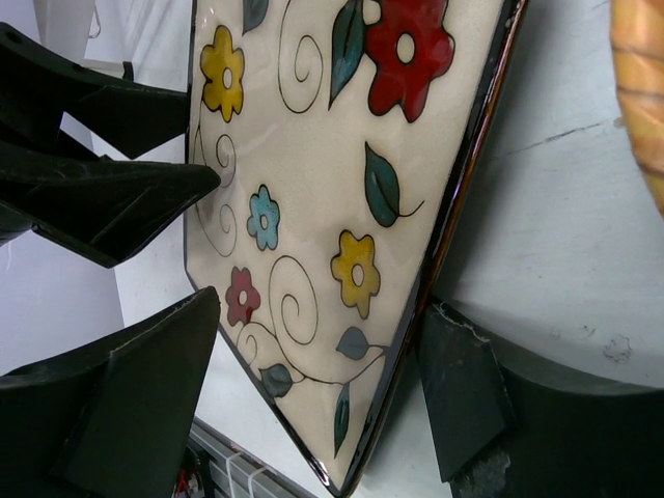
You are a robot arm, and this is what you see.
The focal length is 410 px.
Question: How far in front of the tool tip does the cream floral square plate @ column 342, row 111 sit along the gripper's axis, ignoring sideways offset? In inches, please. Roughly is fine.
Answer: 2 inches

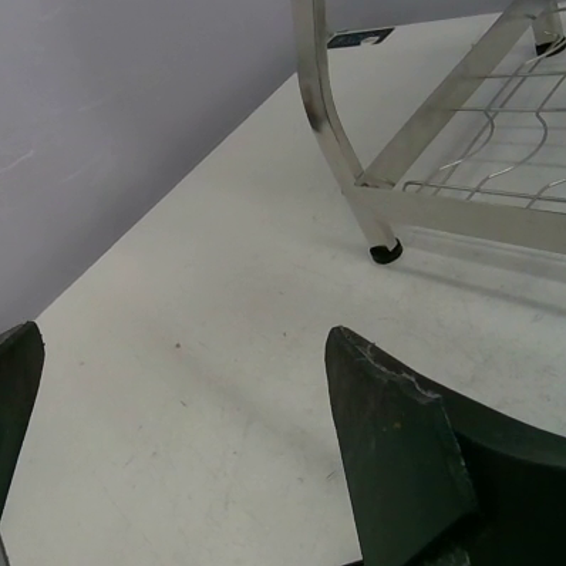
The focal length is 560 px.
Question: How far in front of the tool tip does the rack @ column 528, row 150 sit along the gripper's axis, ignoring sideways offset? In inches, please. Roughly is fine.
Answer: 10 inches

